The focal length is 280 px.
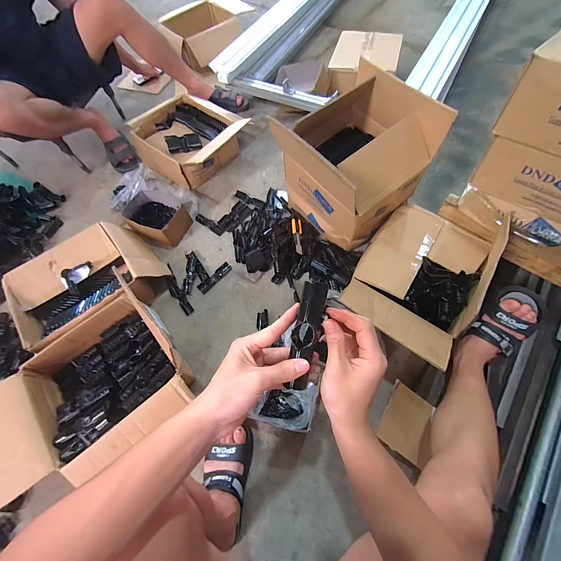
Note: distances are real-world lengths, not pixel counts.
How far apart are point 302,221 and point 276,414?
1.975ft

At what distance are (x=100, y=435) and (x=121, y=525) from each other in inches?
18.13

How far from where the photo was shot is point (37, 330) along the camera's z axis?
2.657 feet

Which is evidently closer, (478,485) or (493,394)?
(478,485)

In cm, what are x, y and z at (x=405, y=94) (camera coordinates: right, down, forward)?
(31.2, -46.4, 69.4)

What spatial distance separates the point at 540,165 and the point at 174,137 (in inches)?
45.00

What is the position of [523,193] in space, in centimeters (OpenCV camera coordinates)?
(52.9, -19.0, 60.7)

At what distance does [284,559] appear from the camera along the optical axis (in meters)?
0.617

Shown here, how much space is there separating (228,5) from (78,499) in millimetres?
2105

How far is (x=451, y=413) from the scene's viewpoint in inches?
21.69

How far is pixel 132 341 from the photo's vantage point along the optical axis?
0.757m

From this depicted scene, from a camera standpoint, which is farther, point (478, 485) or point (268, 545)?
point (268, 545)

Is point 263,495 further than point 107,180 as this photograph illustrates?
No

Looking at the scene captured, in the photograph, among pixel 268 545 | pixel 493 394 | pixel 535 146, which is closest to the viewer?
pixel 535 146

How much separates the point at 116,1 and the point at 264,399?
134.7cm

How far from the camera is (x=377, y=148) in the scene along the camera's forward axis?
26.66 inches

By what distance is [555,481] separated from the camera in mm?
589

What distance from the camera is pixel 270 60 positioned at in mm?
1309

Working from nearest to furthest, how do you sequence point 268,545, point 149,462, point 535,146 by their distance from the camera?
point 149,462 → point 535,146 → point 268,545

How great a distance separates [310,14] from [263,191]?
3.659ft

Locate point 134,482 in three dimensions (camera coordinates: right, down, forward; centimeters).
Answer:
(-14.0, 19.4, 26.6)

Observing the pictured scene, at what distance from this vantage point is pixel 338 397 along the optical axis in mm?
315

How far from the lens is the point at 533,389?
68.6 centimetres
